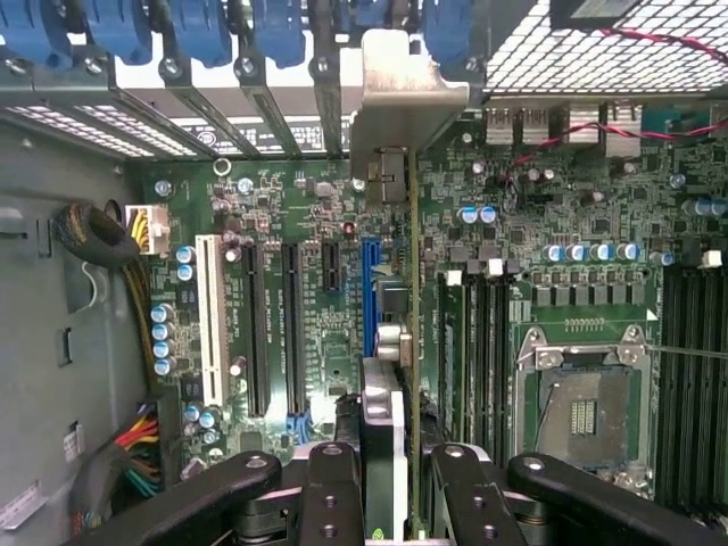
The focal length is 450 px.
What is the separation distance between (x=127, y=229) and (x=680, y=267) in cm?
27.6

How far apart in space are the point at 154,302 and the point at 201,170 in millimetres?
73

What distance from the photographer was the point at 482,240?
23.6 centimetres

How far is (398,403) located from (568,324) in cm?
15.2

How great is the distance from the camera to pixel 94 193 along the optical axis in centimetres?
19.5

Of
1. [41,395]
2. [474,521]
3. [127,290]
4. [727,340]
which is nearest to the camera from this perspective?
[474,521]

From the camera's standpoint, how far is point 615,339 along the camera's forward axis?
0.243 m

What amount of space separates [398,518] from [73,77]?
0.147 metres

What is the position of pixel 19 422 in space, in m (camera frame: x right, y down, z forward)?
(-0.116, 0.049, 0.150)

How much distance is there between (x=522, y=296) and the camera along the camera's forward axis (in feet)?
0.784

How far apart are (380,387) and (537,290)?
13.4cm

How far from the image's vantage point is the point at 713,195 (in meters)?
0.240

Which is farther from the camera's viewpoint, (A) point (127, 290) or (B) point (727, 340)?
(B) point (727, 340)

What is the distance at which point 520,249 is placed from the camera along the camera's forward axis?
237 millimetres

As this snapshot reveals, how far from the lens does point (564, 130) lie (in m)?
0.209

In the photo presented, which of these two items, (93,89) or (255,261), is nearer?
(93,89)

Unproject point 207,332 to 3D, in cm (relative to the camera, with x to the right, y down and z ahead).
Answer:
(-7.7, 2.7, 22.2)

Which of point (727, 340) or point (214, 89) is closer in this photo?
point (214, 89)

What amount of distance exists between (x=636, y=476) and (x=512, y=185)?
17.6cm

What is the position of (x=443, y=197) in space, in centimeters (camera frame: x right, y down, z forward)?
(4.2, -4.2, 23.4)

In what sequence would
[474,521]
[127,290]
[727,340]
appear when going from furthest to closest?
1. [727,340]
2. [127,290]
3. [474,521]

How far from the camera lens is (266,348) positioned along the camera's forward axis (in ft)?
0.772

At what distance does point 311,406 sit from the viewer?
239 millimetres
